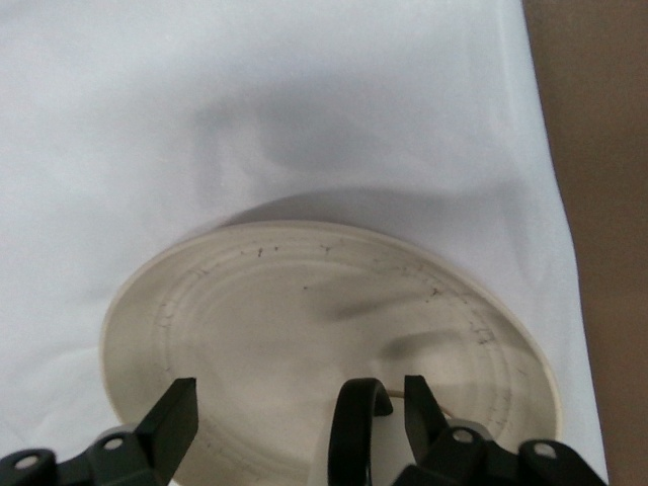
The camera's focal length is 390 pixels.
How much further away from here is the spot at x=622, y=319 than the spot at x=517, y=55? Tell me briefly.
That's about 42mm.
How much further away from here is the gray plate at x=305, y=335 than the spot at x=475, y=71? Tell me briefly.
That's about 65mm.
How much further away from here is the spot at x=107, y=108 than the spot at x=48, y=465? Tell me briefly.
That's about 76mm.
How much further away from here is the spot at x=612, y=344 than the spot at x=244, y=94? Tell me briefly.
That's about 26mm.
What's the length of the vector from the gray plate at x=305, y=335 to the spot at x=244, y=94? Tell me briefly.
Straight line: 121mm.
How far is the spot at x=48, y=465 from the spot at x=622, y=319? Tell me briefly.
Somewhere around 225mm.
